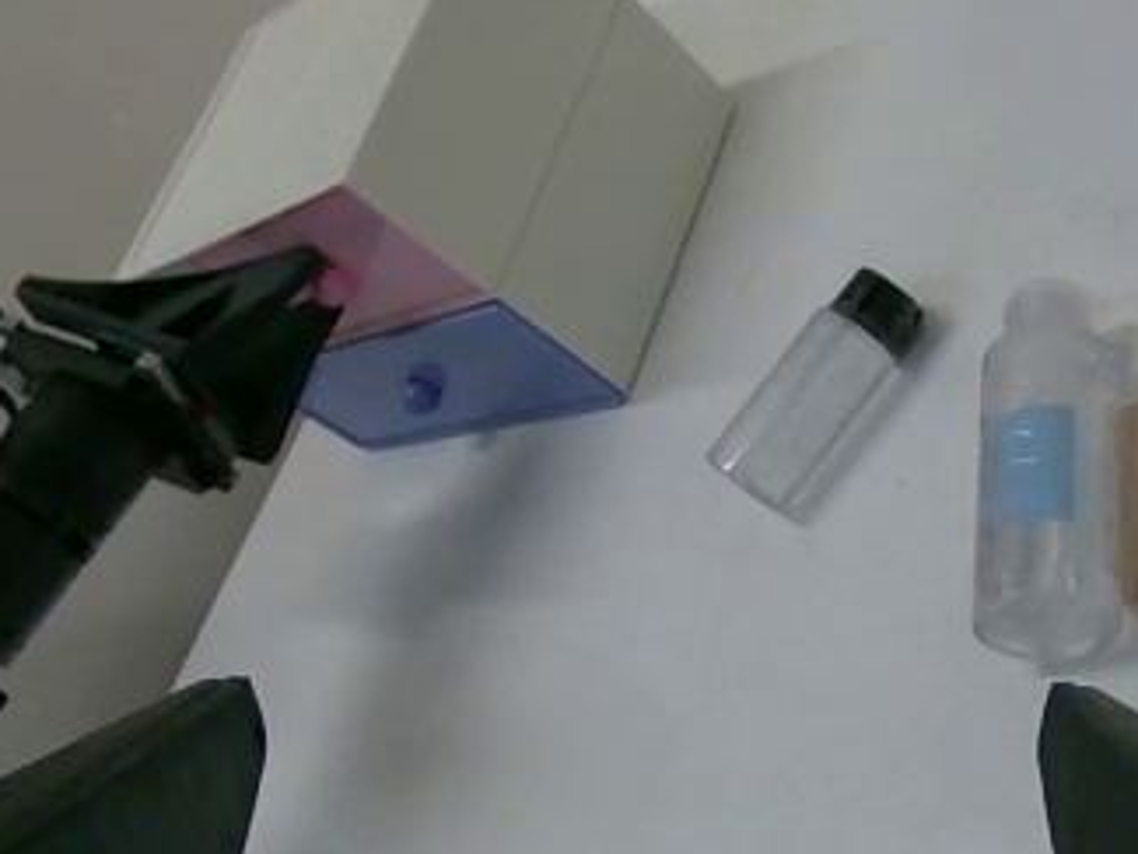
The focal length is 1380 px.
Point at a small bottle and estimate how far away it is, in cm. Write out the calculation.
Location: (1052, 603)
Endpoints: (982, 477), (1115, 477)
Apparent size = 1115 − 982 = 133 px
Physical size ≈ 3.7 cm
Distance from the camera = focal length × physical size ÷ apparent size = 1380 × 3.7 ÷ 133 = 38.4 cm
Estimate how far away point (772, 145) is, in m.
0.637
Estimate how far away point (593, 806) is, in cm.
50.5
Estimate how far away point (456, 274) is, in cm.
56.1
